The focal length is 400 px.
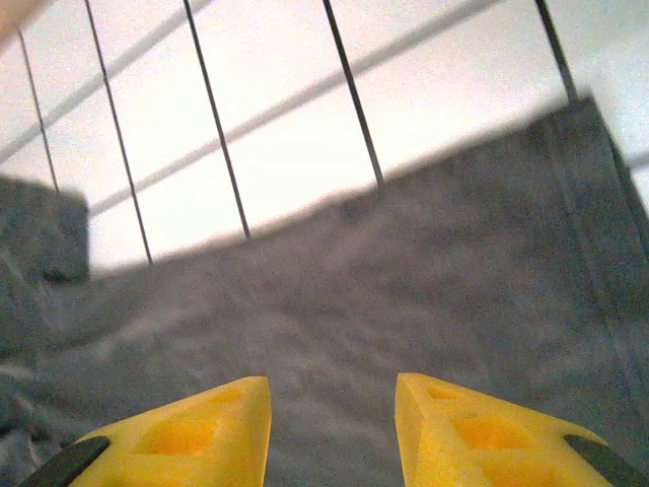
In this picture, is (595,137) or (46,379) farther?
(46,379)

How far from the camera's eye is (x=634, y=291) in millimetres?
177

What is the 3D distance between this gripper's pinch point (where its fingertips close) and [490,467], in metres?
0.043

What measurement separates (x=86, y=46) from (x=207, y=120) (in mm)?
156

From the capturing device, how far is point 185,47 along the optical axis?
28.9 cm

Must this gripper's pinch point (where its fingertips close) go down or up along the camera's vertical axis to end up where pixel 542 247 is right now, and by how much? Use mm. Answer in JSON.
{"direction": "up", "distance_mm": 35}

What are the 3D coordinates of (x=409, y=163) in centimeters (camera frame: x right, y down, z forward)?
(4.7, -4.6, 22.0)

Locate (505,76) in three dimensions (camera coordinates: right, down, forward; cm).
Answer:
(9.0, -8.5, 19.6)

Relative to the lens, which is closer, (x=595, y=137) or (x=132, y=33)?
(x=595, y=137)

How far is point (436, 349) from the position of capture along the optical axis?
0.716ft

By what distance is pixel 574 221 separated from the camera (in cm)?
18.6

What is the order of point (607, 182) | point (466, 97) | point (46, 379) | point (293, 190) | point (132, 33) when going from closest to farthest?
point (607, 182) < point (466, 97) < point (293, 190) < point (132, 33) < point (46, 379)

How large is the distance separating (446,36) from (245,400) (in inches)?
8.17

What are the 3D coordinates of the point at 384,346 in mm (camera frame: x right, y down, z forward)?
(35, 57, 232)

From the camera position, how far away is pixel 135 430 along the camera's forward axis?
66 millimetres

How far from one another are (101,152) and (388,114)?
0.829ft

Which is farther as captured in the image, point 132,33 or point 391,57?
point 132,33

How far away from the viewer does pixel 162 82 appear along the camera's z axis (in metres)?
0.301

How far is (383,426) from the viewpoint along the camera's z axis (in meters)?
0.234

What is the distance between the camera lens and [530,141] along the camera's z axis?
0.193 metres

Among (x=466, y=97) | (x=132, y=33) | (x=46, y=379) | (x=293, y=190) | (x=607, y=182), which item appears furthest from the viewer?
(x=46, y=379)

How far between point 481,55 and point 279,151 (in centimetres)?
12.7

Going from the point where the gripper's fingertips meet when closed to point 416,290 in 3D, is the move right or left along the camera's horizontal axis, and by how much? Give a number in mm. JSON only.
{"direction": "right", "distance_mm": 49}

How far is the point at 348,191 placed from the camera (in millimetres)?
238

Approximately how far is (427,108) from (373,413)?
177 mm

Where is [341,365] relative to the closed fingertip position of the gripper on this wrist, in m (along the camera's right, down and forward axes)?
(0.008, 0.038, 0.152)

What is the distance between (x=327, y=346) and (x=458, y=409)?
0.181m
